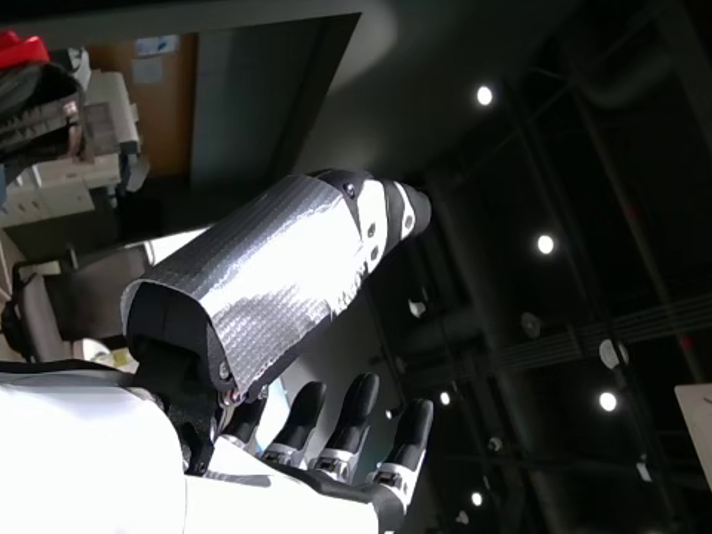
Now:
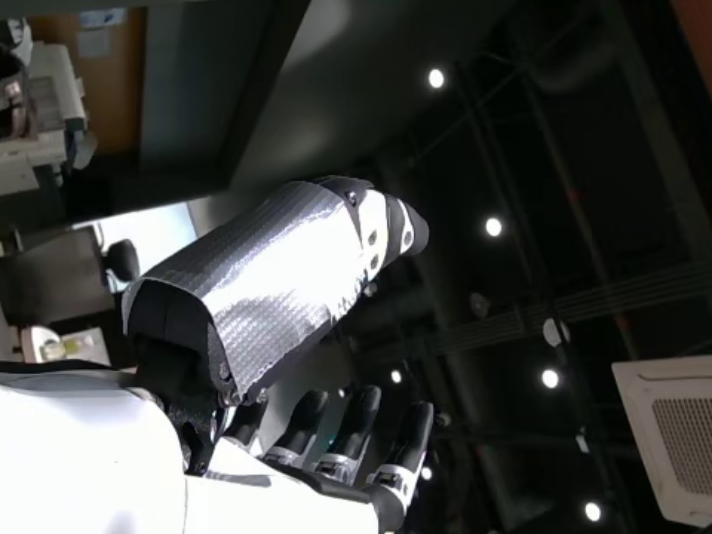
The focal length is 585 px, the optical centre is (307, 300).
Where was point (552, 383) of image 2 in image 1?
[610, 407]
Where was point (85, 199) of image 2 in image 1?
[138, 220]
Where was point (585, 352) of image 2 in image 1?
[645, 375]
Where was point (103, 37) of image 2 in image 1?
[156, 65]
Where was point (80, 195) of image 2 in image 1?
[134, 216]
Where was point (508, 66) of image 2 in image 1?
[558, 81]
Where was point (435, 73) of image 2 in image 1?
[483, 90]
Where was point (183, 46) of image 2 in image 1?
[232, 70]
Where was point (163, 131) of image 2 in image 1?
[213, 153]
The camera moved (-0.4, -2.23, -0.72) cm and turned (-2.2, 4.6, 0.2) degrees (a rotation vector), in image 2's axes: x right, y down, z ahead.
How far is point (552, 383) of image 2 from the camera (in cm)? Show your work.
Same point in image 1: (610, 407)
Lens distortion: small
Without the rotation = (610, 407) rotated by (2.2, -4.6, -0.2) degrees = (551, 380)
Parallax in y = 380 - 383 = -3 px, too small to triangulate
Depth by eye ≈ 375.8 cm
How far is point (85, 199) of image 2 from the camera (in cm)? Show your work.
Same point in image 1: (138, 220)
Lens distortion: small
Without the rotation = (138, 220) rotated by (2.2, -4.6, -0.2) degrees = (84, 195)
Parallax in y = 195 - 199 = -4 px, too small to triangulate
Depth by eye ≈ 441.6 cm
